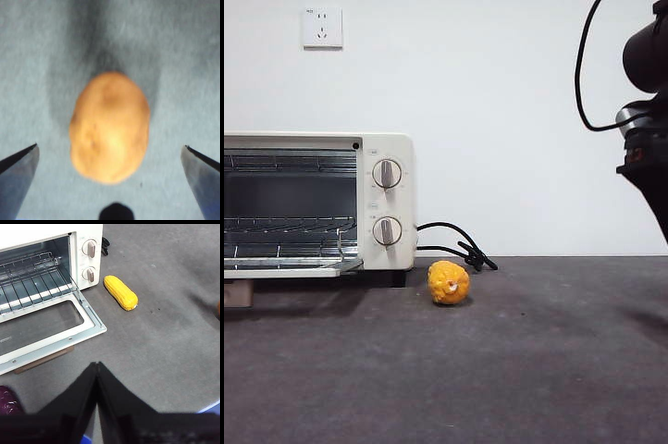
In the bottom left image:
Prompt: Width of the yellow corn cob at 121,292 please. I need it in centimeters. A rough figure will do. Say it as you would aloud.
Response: four centimetres

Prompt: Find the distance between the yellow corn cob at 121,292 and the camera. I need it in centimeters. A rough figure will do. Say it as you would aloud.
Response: sixty centimetres

